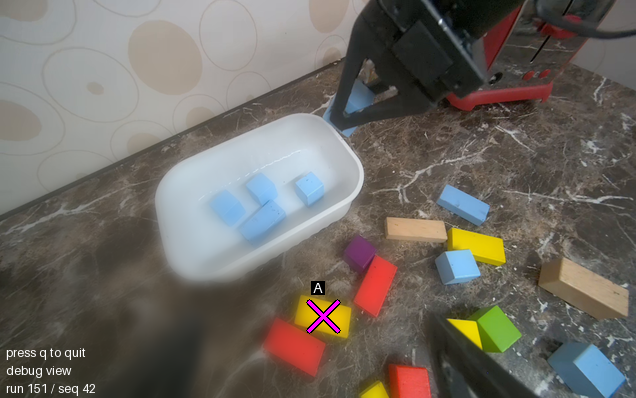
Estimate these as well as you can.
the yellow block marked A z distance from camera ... 25 cm.
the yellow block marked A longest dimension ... 6 cm.
